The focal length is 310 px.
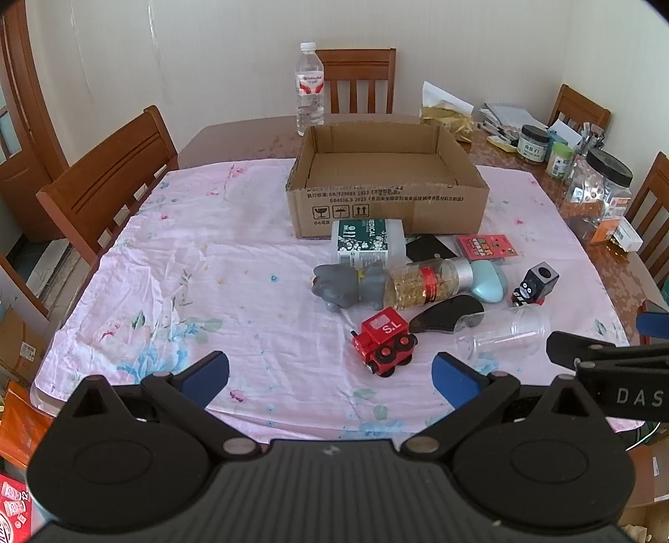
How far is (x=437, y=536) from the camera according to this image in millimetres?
34

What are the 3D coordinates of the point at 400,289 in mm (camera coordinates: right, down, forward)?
(67, 9, 294)

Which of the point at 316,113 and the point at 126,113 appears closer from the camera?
the point at 316,113

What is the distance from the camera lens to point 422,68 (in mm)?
1139

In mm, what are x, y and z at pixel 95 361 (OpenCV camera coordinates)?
(-272, 95, 277)

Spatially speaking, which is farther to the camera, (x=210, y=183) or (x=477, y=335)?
(x=210, y=183)

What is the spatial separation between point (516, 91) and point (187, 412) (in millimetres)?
1755

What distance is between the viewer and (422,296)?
11.74 inches

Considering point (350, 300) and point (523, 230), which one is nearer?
point (350, 300)

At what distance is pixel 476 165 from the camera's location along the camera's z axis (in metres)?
0.549

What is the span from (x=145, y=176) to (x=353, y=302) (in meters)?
0.596

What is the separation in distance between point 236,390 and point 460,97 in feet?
5.086

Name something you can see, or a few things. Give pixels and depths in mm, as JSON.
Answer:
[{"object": "pink floral cloth", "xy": [188, 272], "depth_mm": 367}, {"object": "red toy train", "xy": [384, 341], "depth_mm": 267}, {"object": "open cardboard box", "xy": [388, 201], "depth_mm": 356}]

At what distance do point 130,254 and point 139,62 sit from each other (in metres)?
1.384

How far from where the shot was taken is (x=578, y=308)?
303 mm

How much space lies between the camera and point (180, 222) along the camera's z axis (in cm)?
44.3

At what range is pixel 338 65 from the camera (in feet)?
3.630

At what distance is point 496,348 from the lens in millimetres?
280
